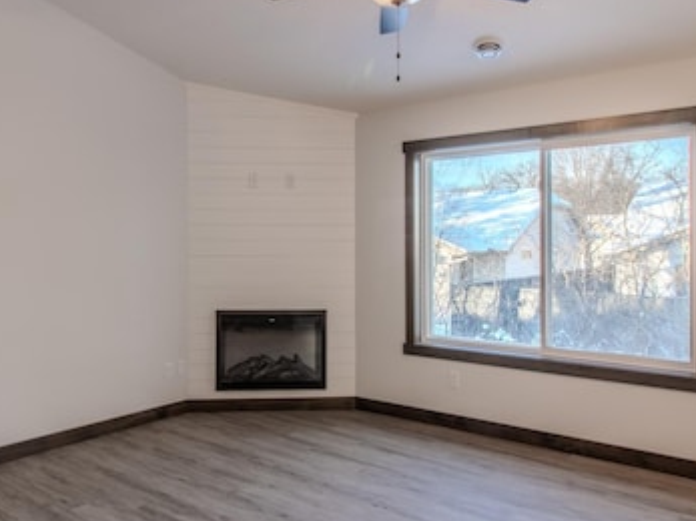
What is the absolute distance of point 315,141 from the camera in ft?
18.7

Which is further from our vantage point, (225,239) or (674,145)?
(225,239)

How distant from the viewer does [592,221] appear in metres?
4.73

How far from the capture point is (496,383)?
4995 millimetres

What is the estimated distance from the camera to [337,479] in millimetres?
3896

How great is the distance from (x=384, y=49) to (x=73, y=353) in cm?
307

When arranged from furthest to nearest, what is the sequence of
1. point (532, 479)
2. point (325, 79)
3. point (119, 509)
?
point (325, 79)
point (532, 479)
point (119, 509)

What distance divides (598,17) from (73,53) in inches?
135

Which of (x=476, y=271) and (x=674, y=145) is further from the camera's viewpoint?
(x=476, y=271)

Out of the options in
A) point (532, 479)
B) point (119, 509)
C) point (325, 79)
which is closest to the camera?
point (119, 509)

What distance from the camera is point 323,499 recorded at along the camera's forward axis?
3.56 m

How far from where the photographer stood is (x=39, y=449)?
4.16 m

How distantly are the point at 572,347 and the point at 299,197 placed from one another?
8.28ft

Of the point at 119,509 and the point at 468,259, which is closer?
the point at 119,509

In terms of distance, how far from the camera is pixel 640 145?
4.55 m

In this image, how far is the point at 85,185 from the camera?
14.9ft

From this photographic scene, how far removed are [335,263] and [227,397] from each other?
5.06ft

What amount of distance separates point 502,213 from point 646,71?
1337 millimetres

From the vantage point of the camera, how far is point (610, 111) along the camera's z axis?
4551mm

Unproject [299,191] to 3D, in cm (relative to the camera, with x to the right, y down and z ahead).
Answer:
(-44, -61, 565)

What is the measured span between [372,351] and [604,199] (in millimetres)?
2211

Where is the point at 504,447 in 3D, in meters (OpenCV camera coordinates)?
(1.12, 1.37, 4.72)

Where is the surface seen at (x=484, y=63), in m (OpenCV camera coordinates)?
(0.89, -1.32, 4.48)
